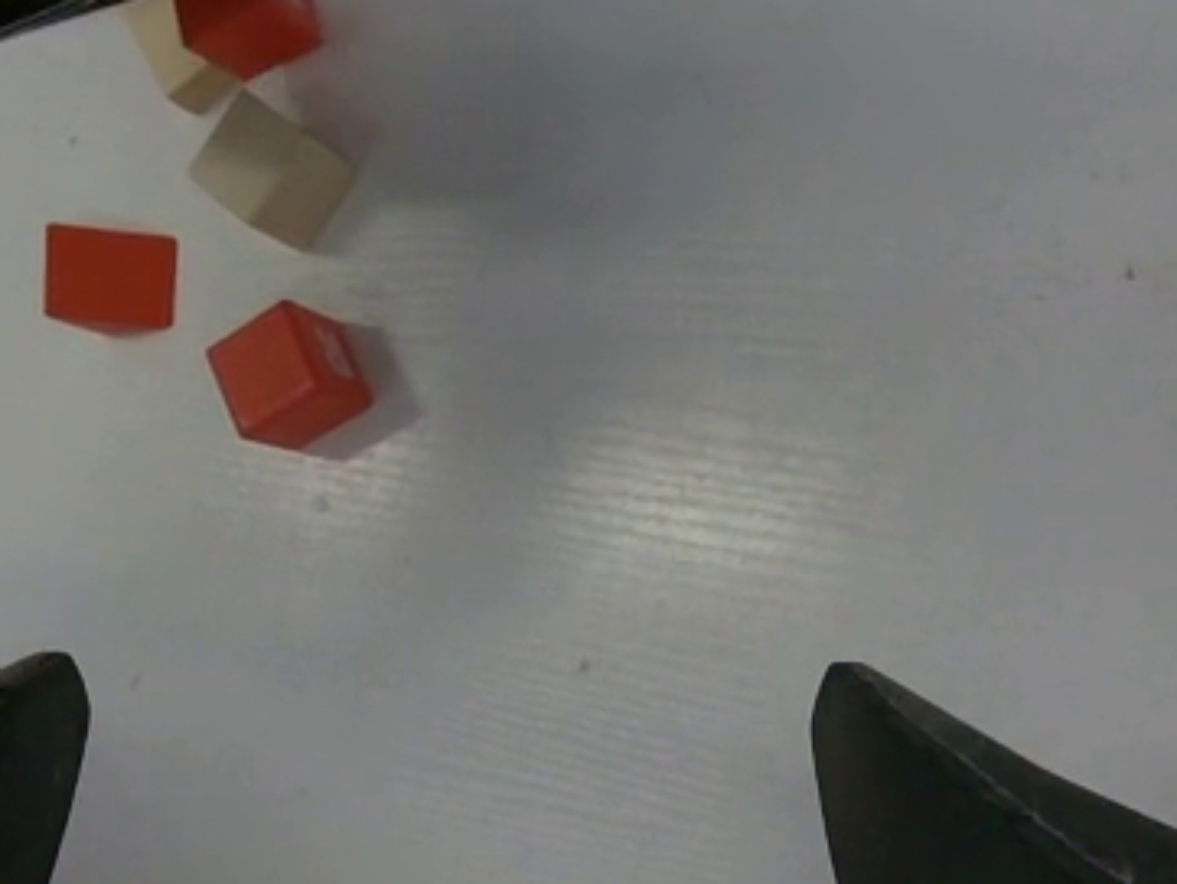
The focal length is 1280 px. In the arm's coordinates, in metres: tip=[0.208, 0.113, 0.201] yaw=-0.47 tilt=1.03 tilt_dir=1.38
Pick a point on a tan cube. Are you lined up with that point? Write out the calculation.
Tan cube: pixel (262, 167)
Going straight down, the gripper lands at: (780, 672)
Gap right in the picture ~ -0.133 m
Gap up in the picture ~ 0.138 m
Picture right, in the arm's axes = (cos(yaw), sin(yaw)) = (cos(-0.47), sin(-0.47)) = (0.892, -0.453)
Picture up, in the arm's axes = (-sin(yaw), cos(yaw)) = (0.453, 0.892)
Move = gap right * picture right + gap up * picture up = -0.133 * (0.892, -0.453) + 0.138 * (0.453, 0.892) = (-0.056, 0.183) m
Target = tip + move = (0.208, 0.113) + (-0.056, 0.183) = (0.152, 0.296) m
Distance to move = sqrt((-0.056)**2 + 0.183**2) = 0.191 m
Lined up (within 0.02 m)? 0.191 >= 0.02, so no
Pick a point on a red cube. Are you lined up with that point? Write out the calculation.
Red cube: pixel (291, 386)
Going straight down, the gripper lands at: (780, 672)
Gap right in the picture ~ -0.123 m
Gap up in the picture ~ 0.076 m
Picture right, in the arm's axes = (cos(yaw), sin(yaw)) = (cos(-0.47), sin(-0.47)) = (0.892, -0.453)
Picture up, in the arm's axes = (-sin(yaw), cos(yaw)) = (0.453, 0.892)
Move = gap right * picture right + gap up * picture up = -0.123 * (0.892, -0.453) + 0.076 * (0.453, 0.892) = (-0.075, 0.124) m
Target = tip + move = (0.208, 0.113) + (-0.075, 0.124) = (0.133, 0.237) m
Distance to move = sqrt((-0.075)**2 + 0.124**2) = 0.145 m
Lined up (within 0.02 m)? 0.145 >= 0.02, so no
